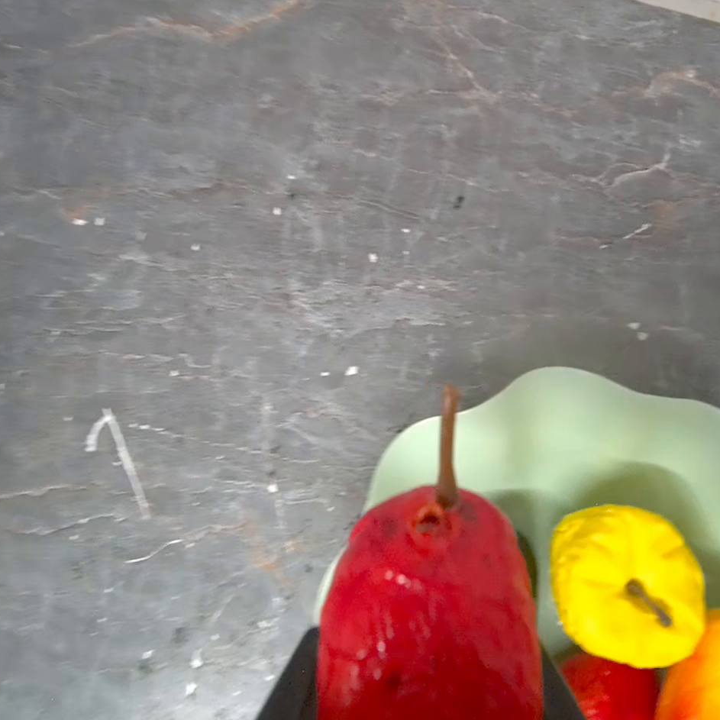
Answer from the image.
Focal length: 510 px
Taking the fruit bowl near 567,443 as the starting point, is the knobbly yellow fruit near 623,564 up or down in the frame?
Down
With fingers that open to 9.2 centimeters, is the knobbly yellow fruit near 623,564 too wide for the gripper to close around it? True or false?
False
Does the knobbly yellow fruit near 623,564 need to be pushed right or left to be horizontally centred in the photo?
Left
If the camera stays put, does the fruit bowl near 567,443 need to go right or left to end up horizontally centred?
Left
